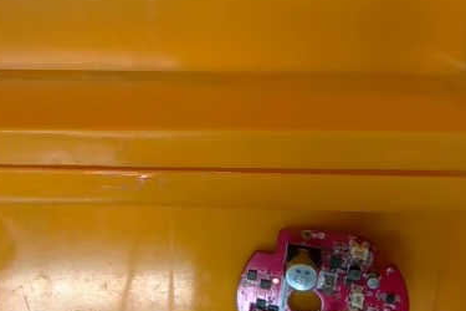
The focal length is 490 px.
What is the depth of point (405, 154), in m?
0.178
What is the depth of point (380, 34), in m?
0.229
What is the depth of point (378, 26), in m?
0.228
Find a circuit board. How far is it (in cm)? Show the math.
Pixel: (280, 300)
Opposite edges: (237, 305), (403, 279)
Apparent size = √((403 - 237)² + (305 - 279)²) = 168 px
Real size ≈ 9.0 cm
Depth = focal length × real size / apparent size = 490 × 9.0 / 168 = 26.2 cm
